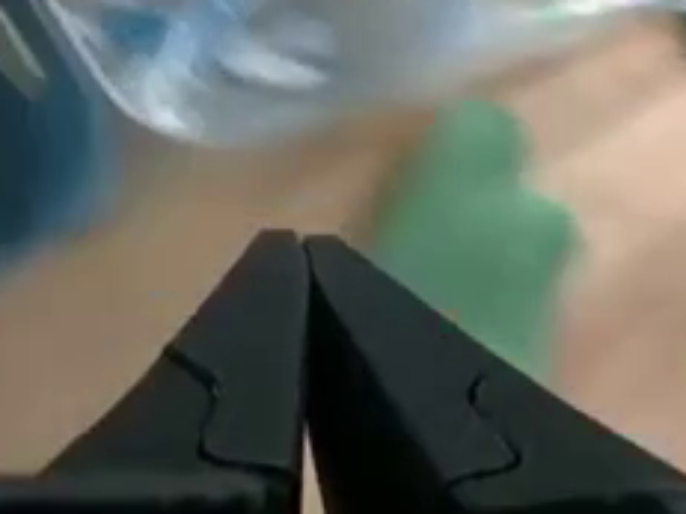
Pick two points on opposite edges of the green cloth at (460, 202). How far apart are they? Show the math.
Physical size ≈ 8.2 cm
Edges: (407, 162), (559, 277)
Size in pixels = √((559 − 407)² + (277 − 162)²) = 191 px
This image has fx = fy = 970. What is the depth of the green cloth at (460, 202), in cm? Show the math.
Distance = focal length × physical size ÷ size in pixels = 970 × 8.2 ÷ 191 = 41.6 cm
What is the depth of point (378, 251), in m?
0.400
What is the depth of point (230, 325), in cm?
8.0
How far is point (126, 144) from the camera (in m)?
0.288
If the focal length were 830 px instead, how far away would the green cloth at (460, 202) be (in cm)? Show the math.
Distance = focal length × physical size ÷ size in pixels = 830 × 8.2 ÷ 191 = 35.6 cm
